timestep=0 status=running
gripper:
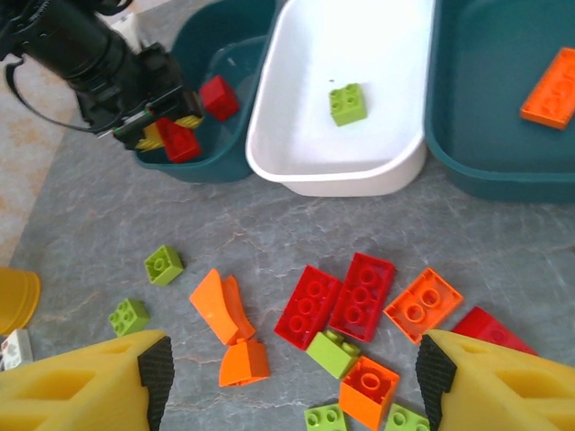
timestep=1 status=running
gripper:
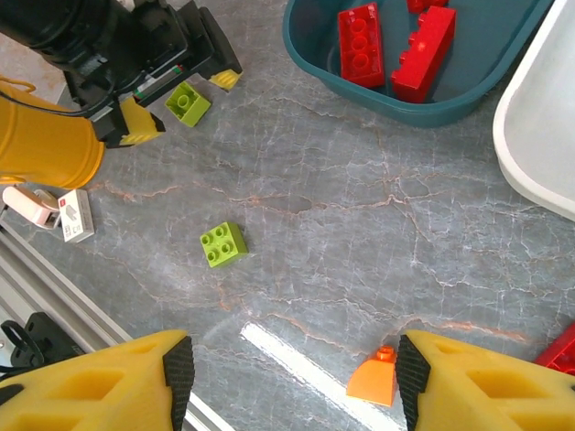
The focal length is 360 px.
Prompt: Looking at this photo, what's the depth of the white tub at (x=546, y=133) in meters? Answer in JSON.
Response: {"estimate_m": 0.247}

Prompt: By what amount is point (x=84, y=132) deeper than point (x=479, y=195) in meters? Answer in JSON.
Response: {"estimate_m": 0.140}

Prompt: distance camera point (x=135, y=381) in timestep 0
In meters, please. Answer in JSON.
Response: {"estimate_m": 0.074}

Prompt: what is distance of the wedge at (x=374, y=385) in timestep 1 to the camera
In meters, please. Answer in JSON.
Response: {"estimate_m": 0.244}

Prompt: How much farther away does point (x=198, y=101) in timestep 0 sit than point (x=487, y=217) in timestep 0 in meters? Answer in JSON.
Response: {"estimate_m": 0.096}

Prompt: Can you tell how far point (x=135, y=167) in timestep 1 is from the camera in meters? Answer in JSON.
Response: {"estimate_m": 0.399}

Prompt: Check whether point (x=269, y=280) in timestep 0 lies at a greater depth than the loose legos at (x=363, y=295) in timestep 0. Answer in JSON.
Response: {"estimate": true}

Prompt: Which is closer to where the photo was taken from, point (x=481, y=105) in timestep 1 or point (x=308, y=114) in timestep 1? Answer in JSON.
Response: {"estimate": "point (x=481, y=105) in timestep 1"}

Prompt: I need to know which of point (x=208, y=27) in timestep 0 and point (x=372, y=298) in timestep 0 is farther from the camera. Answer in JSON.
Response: {"estimate": "point (x=208, y=27) in timestep 0"}

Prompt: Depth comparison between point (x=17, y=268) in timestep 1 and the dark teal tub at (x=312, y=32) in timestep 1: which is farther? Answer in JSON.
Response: {"estimate": "point (x=17, y=268) in timestep 1"}

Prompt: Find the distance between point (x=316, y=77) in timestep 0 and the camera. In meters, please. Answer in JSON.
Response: {"estimate_m": 0.412}

